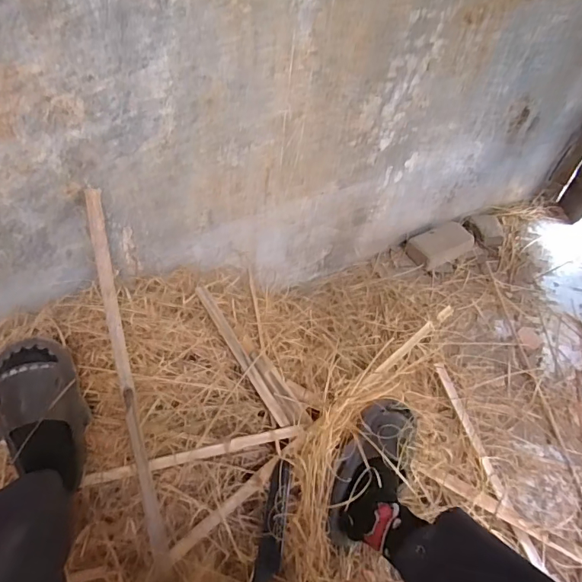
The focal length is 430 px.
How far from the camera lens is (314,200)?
40.95 inches

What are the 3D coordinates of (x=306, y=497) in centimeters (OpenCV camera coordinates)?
(2.9, 38.0, 79.7)

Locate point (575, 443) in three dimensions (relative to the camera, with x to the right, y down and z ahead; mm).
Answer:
(660, 354, 1007)

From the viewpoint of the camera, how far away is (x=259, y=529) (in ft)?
2.525

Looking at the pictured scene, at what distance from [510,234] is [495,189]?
0.163 metres

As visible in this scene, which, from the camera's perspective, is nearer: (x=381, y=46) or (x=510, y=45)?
(x=381, y=46)

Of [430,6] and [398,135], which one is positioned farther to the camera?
[398,135]

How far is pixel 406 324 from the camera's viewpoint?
1.166 m

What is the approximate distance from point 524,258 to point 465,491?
0.834m

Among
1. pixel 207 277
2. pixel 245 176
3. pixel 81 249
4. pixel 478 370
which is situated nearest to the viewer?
pixel 81 249

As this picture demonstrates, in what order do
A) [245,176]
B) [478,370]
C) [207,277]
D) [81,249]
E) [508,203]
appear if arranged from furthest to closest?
[508,203]
[478,370]
[207,277]
[245,176]
[81,249]

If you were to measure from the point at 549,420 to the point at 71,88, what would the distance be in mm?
1190

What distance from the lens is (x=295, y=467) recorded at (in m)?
0.820

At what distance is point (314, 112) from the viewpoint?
860 mm

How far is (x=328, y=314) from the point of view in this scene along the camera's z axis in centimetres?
117.0

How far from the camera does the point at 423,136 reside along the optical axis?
1071 millimetres

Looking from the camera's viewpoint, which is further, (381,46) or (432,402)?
(432,402)

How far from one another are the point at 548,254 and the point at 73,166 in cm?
140.4

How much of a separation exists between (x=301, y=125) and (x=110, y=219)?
0.410 metres

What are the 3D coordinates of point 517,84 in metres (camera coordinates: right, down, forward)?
(0.577, -0.525, 1.105)

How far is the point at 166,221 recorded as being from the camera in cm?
86.7

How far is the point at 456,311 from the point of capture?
1.242 meters

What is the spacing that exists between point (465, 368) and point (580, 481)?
1.084 ft
